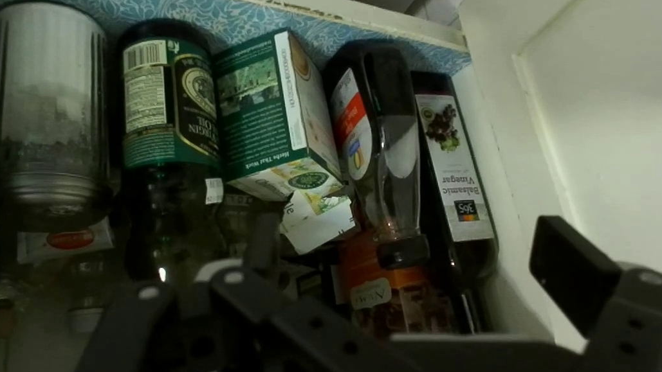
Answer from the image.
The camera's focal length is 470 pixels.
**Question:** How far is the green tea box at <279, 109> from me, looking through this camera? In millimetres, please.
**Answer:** 341 millimetres

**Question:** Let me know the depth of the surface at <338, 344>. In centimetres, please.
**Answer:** 8.6 centimetres

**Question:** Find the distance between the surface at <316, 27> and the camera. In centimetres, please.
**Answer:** 37.1 centimetres

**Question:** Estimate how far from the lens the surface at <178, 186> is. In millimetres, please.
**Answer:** 293 millimetres

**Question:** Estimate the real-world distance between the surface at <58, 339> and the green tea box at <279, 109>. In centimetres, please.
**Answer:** 32.3 centimetres

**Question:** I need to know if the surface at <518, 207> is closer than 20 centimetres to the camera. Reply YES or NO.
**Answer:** NO

